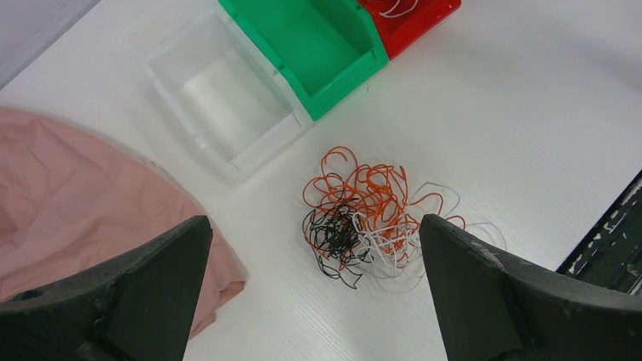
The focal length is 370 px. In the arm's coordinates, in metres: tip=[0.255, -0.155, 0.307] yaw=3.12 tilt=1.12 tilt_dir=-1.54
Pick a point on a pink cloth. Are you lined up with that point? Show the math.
Pink cloth: pixel (62, 203)
Going straight down, the gripper lands at: (345, 248)
Offset right in the picture ~ -0.339 m
Offset up in the picture ~ 0.056 m
Picture right, in the arm's axes = (cos(yaw), sin(yaw)) = (cos(3.12), sin(3.12)) = (-1.000, 0.022)
Picture up, in the arm's axes = (-sin(yaw), cos(yaw)) = (-0.022, -1.000)
Move = offset right * picture right + offset up * picture up = -0.339 * (-1.000, 0.022) + 0.056 * (-0.022, -1.000) = (0.338, -0.063) m
New position = tip + move = (0.255, -0.155) + (0.338, -0.063) = (0.593, -0.218) m
Distance to move = sqrt(0.338**2 + (-0.063)**2) = 0.344 m
Lined up (within 0.02 m)? 0.344 >= 0.02, so no
